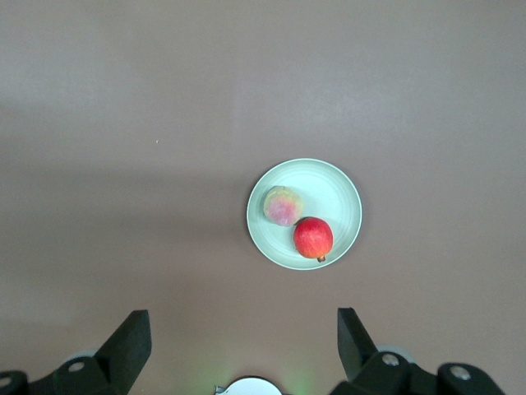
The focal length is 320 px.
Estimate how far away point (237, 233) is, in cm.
66.7
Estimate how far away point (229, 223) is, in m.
0.663
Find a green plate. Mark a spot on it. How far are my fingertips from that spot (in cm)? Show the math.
Where the fingertips would meet: pixel (244, 314), depth ≈ 16.4 cm
Green plate: pixel (329, 195), depth ≈ 63.6 cm
Ahead = object depth - fingertip depth = 63.6 - 16.4 = 47.2 cm
Right of the fingertips ≈ 14.0 cm
Down from the fingertips ≈ -6.6 cm
Straight-line distance = sqrt(ahead^2 + right^2 + down^2) = sqrt(47.2^2 + 14.0^2 + (-6.6)^2) = 49.7 cm
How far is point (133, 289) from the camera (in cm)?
70.5
